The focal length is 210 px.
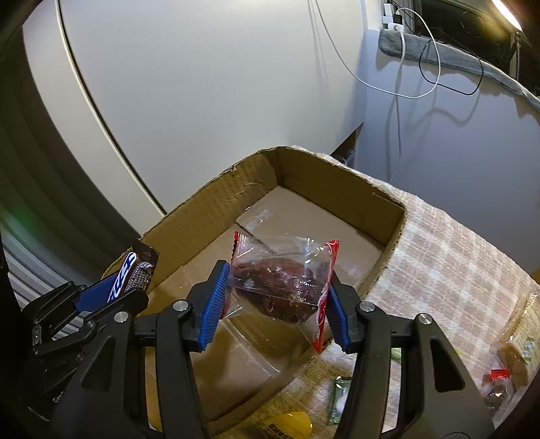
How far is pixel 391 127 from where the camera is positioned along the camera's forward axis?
0.535 meters

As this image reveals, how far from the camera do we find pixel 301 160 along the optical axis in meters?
0.217

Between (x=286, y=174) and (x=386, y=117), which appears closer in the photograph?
(x=286, y=174)

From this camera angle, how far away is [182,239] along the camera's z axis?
20.4cm

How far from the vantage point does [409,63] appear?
1.135 feet

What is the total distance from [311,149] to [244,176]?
0.814 ft

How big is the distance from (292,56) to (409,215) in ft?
0.943

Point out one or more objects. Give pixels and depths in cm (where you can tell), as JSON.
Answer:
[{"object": "box", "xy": [216, 206], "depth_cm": 22.0}, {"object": "checked tablecloth", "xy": [455, 256]}, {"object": "green packet", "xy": [341, 398]}, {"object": "bar", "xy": [132, 274], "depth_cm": 11.8}, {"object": "large wrapped pack", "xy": [520, 341]}]

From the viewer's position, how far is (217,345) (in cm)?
15.4

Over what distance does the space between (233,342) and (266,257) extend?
10.6cm

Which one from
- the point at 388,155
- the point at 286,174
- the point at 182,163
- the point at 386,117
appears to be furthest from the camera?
the point at 388,155

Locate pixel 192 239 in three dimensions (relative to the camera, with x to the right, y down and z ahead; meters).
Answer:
(-0.085, 0.029, 0.213)

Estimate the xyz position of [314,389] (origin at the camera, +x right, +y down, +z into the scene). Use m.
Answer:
(0.035, 0.143, 0.121)

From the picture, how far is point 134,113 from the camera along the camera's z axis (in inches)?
5.96

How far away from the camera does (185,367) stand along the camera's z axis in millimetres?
46

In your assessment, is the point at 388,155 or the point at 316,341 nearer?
the point at 316,341

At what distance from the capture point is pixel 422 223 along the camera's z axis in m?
0.196

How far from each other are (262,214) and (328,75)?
1.084ft
